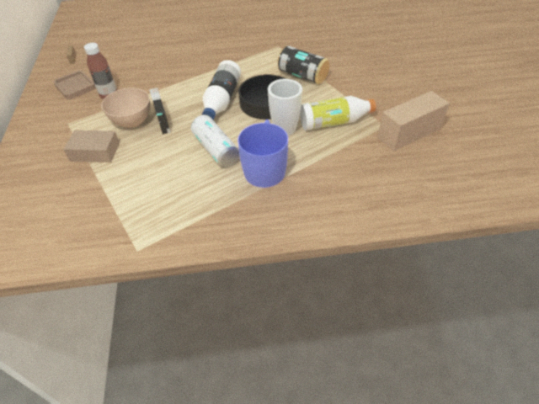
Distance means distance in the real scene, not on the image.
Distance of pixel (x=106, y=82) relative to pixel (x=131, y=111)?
4.0 inches
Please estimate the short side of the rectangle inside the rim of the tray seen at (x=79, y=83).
2.7 inches
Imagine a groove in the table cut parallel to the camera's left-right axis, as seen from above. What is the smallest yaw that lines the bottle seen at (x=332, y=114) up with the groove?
13 degrees
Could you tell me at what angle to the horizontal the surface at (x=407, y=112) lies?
0 degrees
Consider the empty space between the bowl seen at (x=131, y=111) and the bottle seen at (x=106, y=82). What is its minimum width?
2.6 inches
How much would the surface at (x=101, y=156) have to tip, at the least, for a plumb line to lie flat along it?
0 degrees
